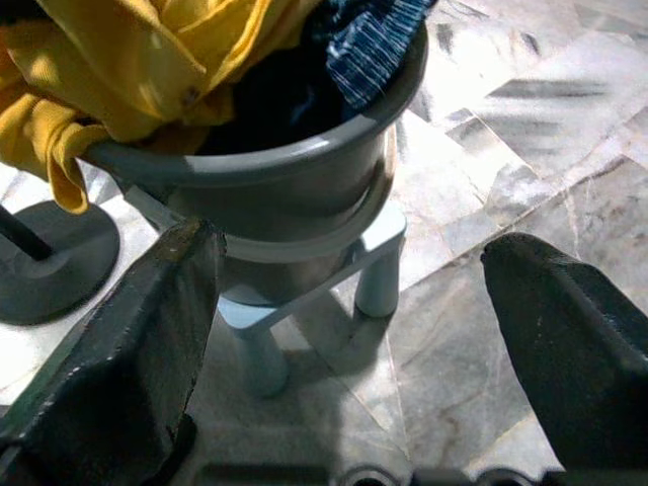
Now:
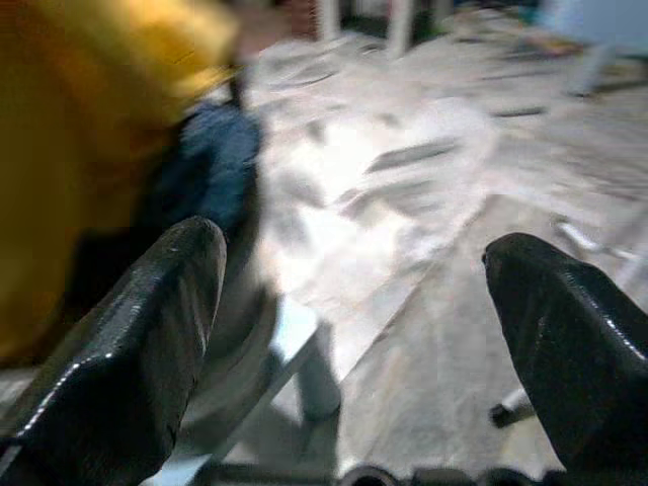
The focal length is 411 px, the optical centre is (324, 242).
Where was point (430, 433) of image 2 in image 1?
[472, 366]
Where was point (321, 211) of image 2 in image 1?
[426, 123]
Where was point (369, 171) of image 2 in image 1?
[492, 95]
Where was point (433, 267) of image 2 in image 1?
[529, 214]
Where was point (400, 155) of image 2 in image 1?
[532, 86]
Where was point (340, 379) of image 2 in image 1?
[400, 289]
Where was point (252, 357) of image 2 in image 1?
[354, 229]
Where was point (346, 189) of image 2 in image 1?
[460, 108]
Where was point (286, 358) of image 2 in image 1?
[367, 248]
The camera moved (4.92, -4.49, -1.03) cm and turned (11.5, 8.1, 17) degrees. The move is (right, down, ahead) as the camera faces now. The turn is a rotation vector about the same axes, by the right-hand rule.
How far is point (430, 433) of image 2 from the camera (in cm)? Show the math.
Match in image 1: (472, 366)
Lens distortion: small
With the camera's turn undone = (472, 366) rotated by (-11.5, -8.1, -17) degrees = (460, 410)
Parallax in x = 460 − 430 = 30 px
Pixels from centre = 460 − 324 = 136 px
Depth = (focal length × move right − pixels from centre × move ahead) / parallax = (411 × 4.92 − 136 × (-1.03)) / 30 = (2022.12 − (-140.08)) / 30 = 2162.2 / 30 = 72.1 cm
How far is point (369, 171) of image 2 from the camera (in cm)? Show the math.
Match in image 1: (492, 95)
Lens distortion: small
With the camera's turn undone = (492, 95) rotated by (-11.5, -8.1, -17) degrees = (387, 156)
Parallax in x = 387 − 369 = 18 px
Pixels from centre = 387 − 324 = 63 px
Depth = (focal length × move right − pixels from centre × move ahead) / parallax = (411 × 4.92 − 63 × (-1.03)) / 18 = (2022.12 − (-64.89)) / 18 = 2087.01 / 18 = 115.9 cm
